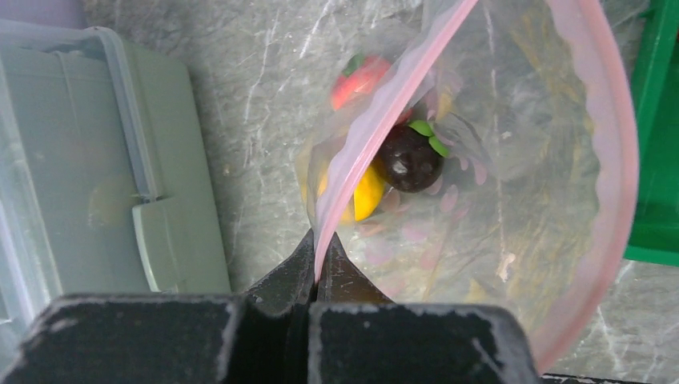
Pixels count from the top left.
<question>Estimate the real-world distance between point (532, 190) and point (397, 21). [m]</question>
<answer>0.213</answer>
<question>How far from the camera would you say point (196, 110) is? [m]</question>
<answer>0.431</answer>
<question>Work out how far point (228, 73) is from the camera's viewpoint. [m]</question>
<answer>0.414</answer>
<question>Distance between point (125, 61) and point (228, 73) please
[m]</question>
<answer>0.116</answer>
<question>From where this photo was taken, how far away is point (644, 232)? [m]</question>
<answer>0.292</answer>
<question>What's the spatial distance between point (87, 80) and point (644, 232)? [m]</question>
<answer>0.513</answer>
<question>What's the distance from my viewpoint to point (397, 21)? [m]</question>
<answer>0.343</answer>
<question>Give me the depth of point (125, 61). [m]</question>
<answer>0.325</answer>
